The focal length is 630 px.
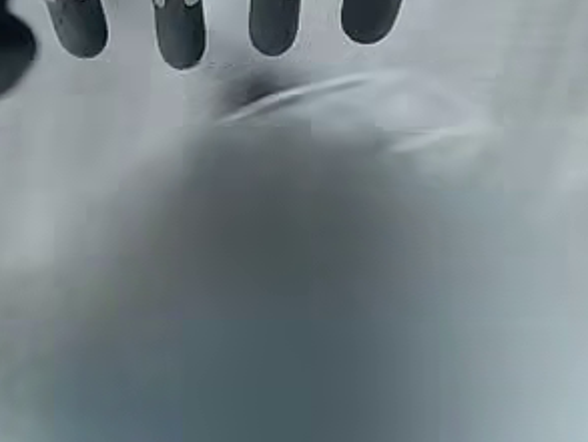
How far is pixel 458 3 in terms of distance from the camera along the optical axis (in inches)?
24.31

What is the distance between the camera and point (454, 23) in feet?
2.04

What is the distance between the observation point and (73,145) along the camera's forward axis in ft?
1.89

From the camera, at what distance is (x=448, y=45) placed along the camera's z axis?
0.62 m

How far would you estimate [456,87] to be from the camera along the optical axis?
2.066ft
